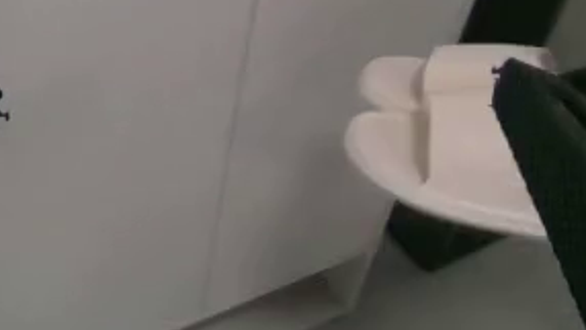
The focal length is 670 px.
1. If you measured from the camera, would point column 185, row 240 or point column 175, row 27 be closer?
point column 175, row 27
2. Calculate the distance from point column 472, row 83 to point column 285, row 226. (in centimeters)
37.4
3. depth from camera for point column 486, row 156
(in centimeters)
31.1
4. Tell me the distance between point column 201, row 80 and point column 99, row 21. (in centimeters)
10.8
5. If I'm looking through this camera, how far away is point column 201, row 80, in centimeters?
47.5
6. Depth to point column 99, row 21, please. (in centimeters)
38.2
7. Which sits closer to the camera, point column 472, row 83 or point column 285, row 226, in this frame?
point column 472, row 83
